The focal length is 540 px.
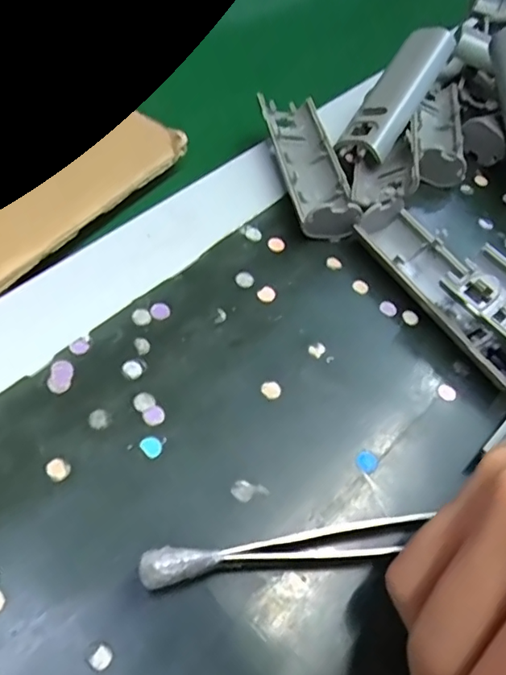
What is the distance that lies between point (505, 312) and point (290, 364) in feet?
0.341

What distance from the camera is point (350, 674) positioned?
0.553 ft

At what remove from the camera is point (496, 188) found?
0.321m

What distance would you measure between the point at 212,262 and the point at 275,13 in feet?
2.026

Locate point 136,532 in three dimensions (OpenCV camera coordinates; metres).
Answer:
(-0.039, 0.066, 0.182)

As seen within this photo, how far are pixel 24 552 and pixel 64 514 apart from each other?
0.053 ft

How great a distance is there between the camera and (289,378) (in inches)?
8.91

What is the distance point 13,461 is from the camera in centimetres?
18.9

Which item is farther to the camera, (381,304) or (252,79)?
(252,79)

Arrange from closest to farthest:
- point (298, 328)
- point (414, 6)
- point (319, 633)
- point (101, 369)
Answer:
point (319, 633)
point (101, 369)
point (298, 328)
point (414, 6)

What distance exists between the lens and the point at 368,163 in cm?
29.6

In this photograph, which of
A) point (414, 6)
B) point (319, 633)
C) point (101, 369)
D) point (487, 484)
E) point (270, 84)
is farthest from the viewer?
point (270, 84)

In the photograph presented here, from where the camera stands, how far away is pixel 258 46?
2.516 ft

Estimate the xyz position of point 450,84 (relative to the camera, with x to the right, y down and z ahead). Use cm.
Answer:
(13.5, -17.3, 36.9)

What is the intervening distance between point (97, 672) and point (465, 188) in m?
0.299

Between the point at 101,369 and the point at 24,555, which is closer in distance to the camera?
the point at 24,555

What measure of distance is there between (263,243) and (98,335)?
95 millimetres

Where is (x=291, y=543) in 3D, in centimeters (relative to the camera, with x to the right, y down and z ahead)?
(1.3, 6.8, 17.8)

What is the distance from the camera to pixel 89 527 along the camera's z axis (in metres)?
0.180

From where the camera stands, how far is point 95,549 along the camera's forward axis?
176 mm

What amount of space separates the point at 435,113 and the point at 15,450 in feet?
1.047

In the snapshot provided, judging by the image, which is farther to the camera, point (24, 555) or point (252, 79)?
point (252, 79)

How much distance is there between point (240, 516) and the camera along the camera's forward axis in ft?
0.626
